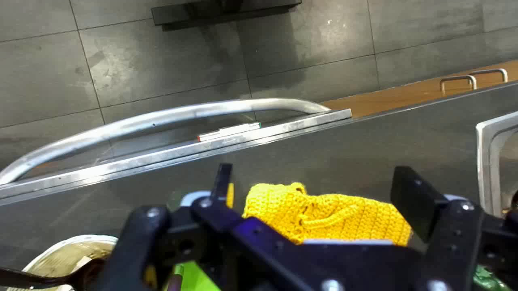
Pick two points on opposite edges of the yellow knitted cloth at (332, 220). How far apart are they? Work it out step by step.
True size ≈ 25.0 cm
Edge pixels: (246, 201), (409, 237)
Size in pixels = √((409 − 246)² + (237 − 201)²) = 167 px
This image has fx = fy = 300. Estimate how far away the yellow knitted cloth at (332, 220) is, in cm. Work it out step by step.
Depth = focal length × true size ÷ size in pixels = 300 × 25.0 ÷ 167 = 44.9 cm
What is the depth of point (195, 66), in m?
1.22
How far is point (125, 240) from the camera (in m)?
0.09
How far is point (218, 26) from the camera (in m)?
1.22
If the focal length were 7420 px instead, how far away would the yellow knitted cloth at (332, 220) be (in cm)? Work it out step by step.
Depth = focal length × true size ÷ size in pixels = 7420 × 25.0 ÷ 167 = 1110.8 cm
